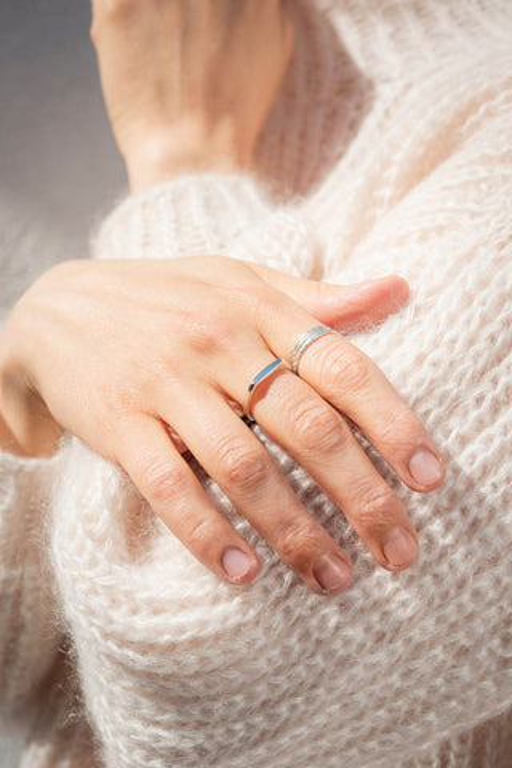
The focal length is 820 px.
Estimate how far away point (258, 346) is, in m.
0.26
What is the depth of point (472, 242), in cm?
27.1
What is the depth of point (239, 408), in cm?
25.9
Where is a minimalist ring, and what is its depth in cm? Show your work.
Position in the image: (258, 381)
Opposite edges: (245, 416), (279, 357)
Span in the image = sqrt((279 - 245)**2 + (416 - 357)**2) = 68 px
Actual span ~ 2.1 cm
Distance = focal length * actual span / span in the image = 820 * 2.1 / 68 = 25.3 cm
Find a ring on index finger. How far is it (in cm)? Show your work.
Position in the image: (306, 343)
Opposite edges: (290, 365), (324, 325)
Span in the image = sqrt((324 - 290)**2 + (365 - 325)**2) = 52 px
Actual span ~ 1.6 cm
Distance = focal length * actual span / span in the image = 820 * 1.6 / 52 = 25.2 cm
